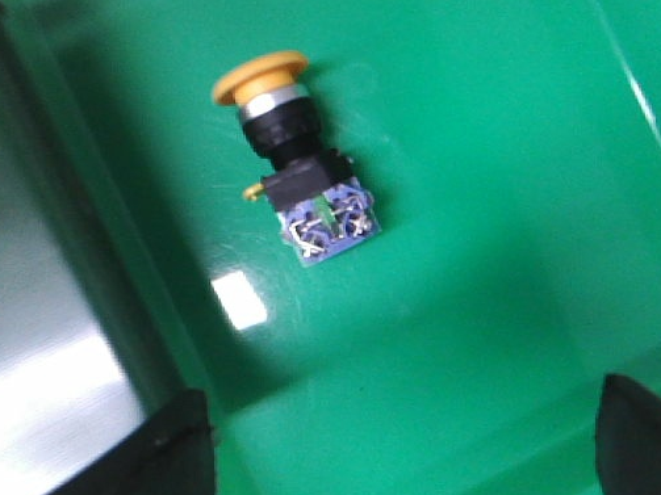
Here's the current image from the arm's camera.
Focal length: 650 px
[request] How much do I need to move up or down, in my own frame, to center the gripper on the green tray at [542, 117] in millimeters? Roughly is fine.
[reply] 29mm up
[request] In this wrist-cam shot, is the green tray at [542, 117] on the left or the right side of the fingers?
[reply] right
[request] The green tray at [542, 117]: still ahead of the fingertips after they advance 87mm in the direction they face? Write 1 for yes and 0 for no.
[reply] 1
